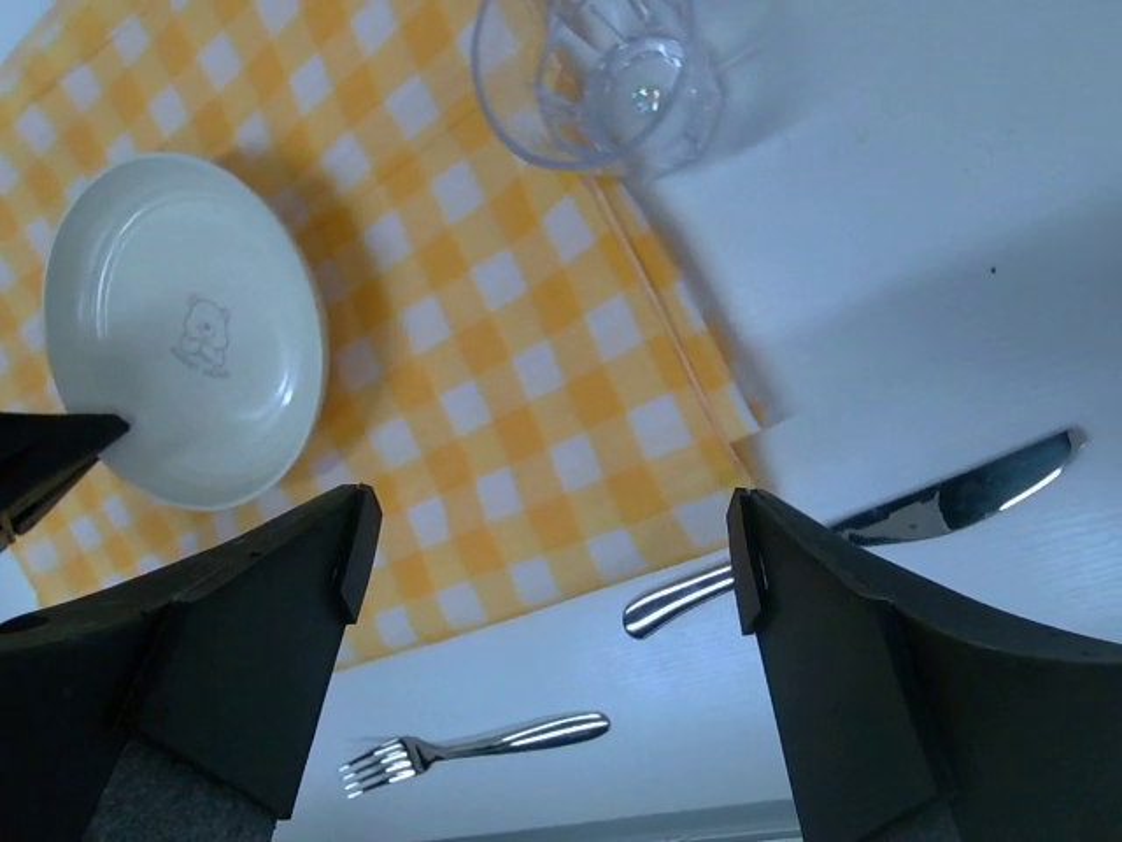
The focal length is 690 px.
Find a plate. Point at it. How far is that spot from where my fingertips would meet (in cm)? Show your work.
Where the fingertips would meet: pixel (549, 504), depth ~ 14.9 cm
Plate: pixel (184, 314), depth ~ 40.4 cm
Forward = object depth - fingertip depth = 40.4 - 14.9 = 25.5 cm
Right of the fingertips ~ -22.6 cm
Down from the fingertips ~ -7.9 cm
Distance = sqrt(forward**2 + right**2 + down**2) = sqrt(25.5**2 + (-22.6)**2 + (-7.9)**2) = 35.0 cm
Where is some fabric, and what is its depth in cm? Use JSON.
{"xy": [535, 404], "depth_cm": 35.7}
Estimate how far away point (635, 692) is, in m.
0.372
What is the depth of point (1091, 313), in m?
0.266
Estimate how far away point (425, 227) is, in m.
0.365
